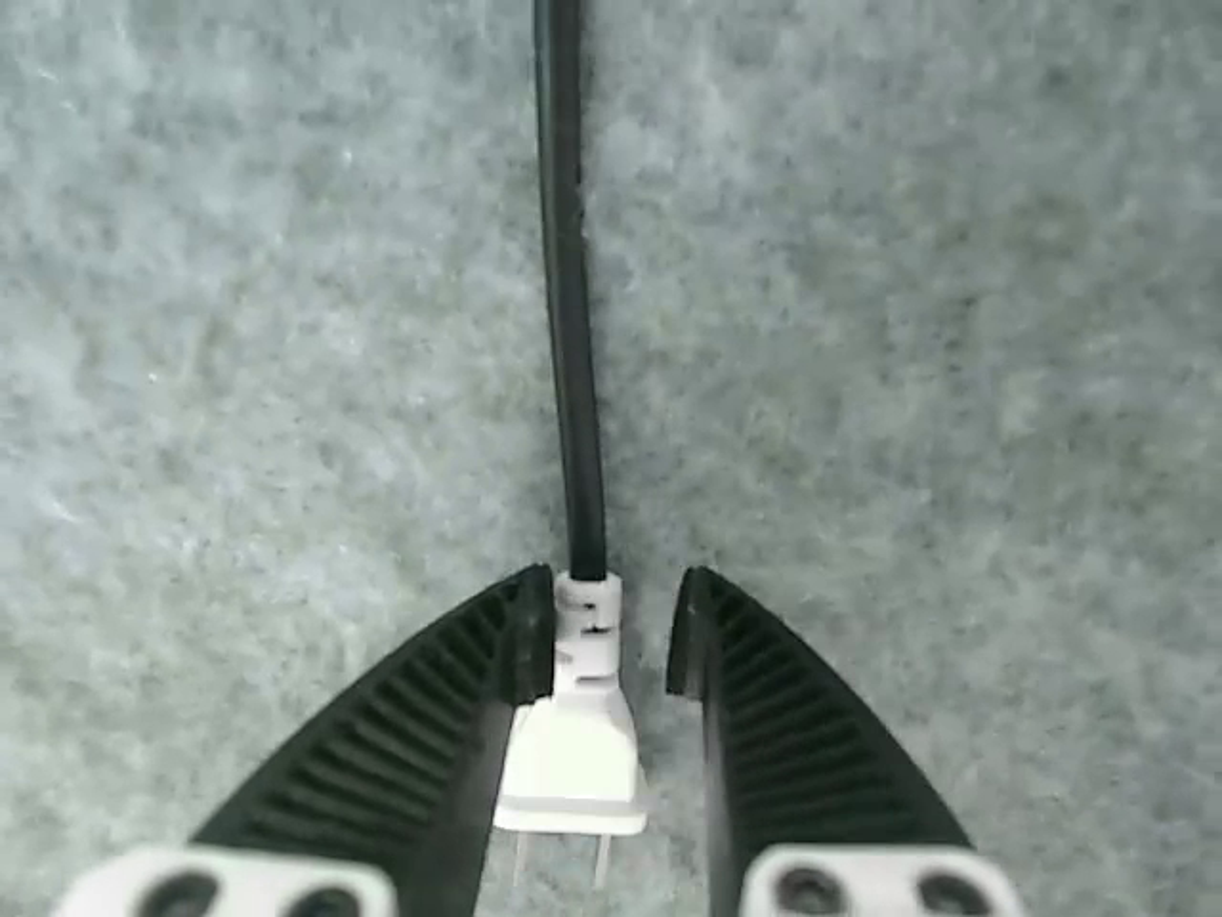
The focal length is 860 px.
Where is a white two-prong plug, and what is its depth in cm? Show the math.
Location: (575, 778)
Edges: (570, 577), (570, 831)
Apparent span = 831 − 577 = 254 px
Real span ≈ 3.9 cm
Depth = focal length × real span ÷ apparent span = 860 × 3.9 ÷ 254 = 13.2 cm
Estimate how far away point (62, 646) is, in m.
0.133
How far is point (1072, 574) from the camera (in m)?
0.128
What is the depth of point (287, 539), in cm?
12.8
